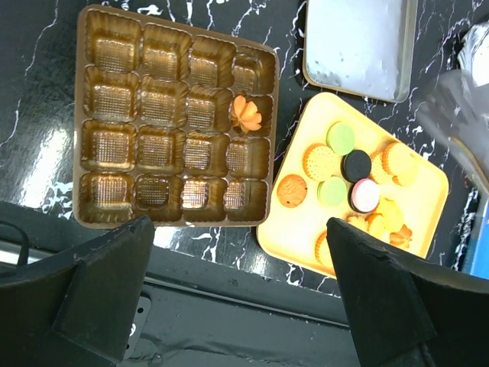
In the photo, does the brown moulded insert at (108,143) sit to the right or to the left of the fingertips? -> left
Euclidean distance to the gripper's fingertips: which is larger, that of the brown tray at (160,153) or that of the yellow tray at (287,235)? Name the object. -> yellow tray
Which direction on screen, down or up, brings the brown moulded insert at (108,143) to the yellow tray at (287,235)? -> down
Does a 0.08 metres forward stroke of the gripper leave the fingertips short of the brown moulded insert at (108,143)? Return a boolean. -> true
